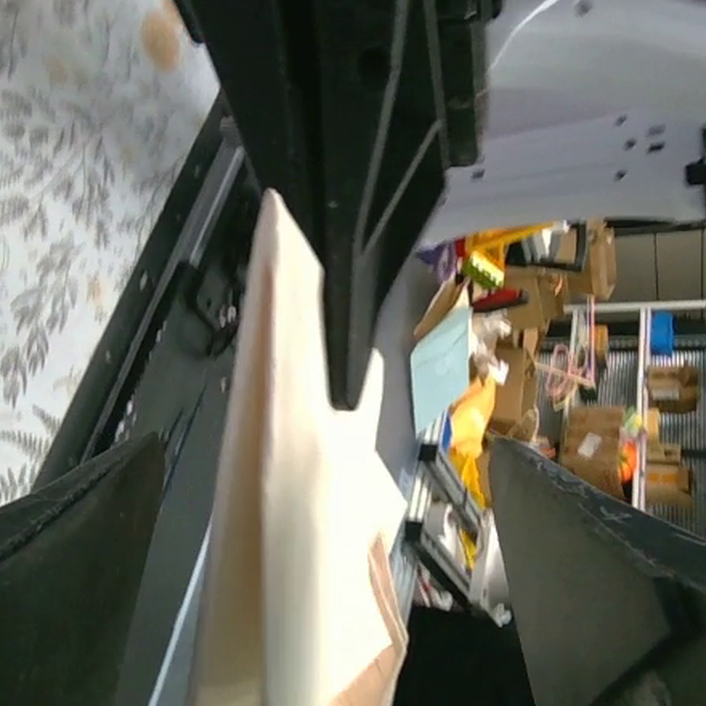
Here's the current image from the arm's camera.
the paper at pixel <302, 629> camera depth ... 5.2 inches
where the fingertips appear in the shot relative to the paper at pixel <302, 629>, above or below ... above
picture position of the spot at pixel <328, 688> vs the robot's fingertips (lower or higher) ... lower
